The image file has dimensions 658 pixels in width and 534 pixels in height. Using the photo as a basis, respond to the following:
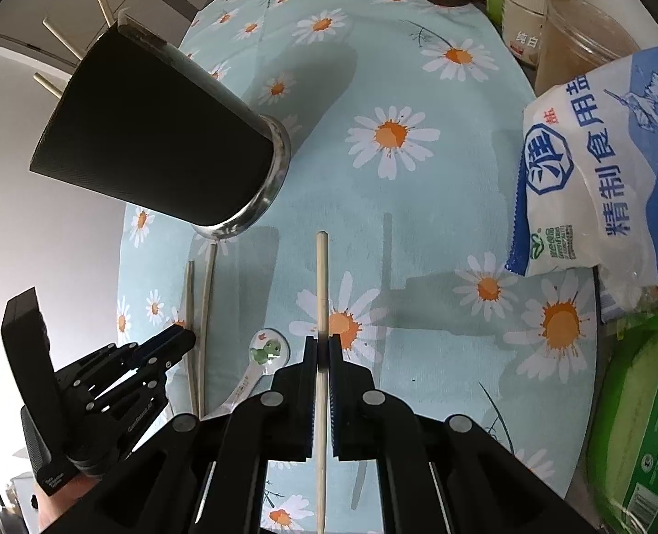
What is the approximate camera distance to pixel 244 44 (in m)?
0.267

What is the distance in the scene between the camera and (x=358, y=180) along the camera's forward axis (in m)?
0.177

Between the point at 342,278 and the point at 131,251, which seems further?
the point at 131,251

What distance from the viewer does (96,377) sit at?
0.496ft

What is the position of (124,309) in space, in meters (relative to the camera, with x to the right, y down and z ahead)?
(-0.253, 0.052, 0.278)

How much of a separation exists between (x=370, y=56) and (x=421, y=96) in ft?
0.223

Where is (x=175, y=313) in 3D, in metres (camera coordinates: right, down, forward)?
(-0.144, 0.043, 0.233)

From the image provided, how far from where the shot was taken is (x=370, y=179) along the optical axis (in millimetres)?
174

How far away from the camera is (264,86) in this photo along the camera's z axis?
23.1 cm

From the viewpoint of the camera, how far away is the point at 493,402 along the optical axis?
12.5 cm

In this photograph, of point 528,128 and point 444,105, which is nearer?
point 528,128

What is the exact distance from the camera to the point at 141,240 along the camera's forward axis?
10.89 inches

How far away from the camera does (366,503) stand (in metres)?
0.141

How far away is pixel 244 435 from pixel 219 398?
168mm

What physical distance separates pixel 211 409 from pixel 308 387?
171 mm

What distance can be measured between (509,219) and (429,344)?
0.086 m

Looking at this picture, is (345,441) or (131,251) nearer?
(345,441)

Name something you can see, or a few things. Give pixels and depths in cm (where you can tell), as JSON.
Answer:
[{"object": "daisy-print tabletop", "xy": [414, 200], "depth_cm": 16.1}, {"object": "salt bag", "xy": [598, 154]}, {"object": "black utensil holder", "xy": [163, 140], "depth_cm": 12.0}, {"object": "green pack", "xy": [644, 405]}]
